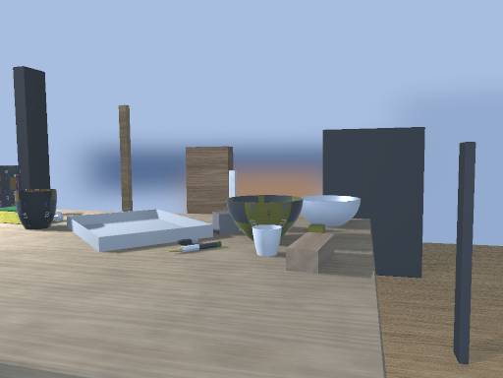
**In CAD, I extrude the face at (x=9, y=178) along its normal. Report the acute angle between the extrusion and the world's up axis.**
Around 90°

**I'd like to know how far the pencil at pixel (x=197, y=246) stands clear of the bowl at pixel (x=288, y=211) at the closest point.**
Around 1.8in

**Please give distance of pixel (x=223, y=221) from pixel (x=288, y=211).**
Around 6.2in

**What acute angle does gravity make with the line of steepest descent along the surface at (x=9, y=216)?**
Around 1°

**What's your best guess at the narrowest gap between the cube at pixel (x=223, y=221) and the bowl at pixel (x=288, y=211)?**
Around 0.6in

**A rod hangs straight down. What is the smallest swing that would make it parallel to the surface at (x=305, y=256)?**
Around 0°

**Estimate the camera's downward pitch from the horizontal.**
Around 4°

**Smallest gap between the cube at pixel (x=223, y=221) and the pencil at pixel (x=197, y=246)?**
Around 3.8in

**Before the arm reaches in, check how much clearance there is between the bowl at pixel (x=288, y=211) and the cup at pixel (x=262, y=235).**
Around 1.0in

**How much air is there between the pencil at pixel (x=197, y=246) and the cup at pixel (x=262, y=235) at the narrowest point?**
Around 2.8in

